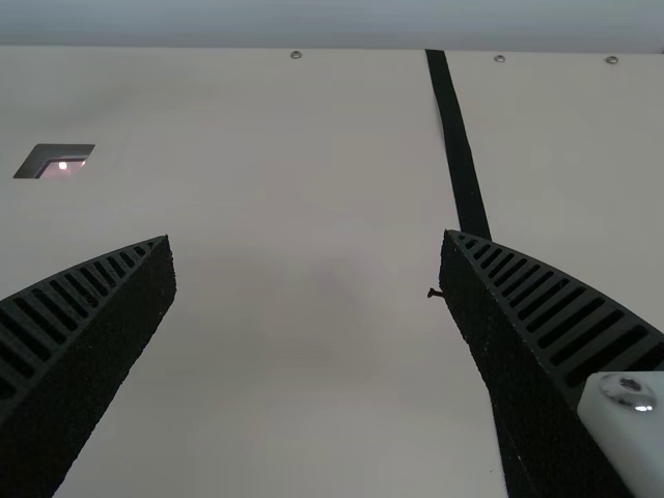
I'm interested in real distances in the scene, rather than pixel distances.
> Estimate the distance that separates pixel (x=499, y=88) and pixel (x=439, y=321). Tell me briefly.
~31.6cm
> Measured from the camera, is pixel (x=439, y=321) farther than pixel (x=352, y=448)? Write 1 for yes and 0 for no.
1
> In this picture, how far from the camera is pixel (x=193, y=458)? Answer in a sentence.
It's roughly 23.8cm from the lens.
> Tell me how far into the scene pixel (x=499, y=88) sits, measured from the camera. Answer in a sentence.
That's 46.7cm.
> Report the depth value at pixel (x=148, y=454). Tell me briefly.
Approximately 23.9cm.
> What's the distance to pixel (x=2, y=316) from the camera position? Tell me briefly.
Somewhere near 7.8cm.
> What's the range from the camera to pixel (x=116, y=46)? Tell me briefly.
56.9cm from the camera.
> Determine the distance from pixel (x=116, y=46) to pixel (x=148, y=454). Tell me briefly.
Around 56.0cm.
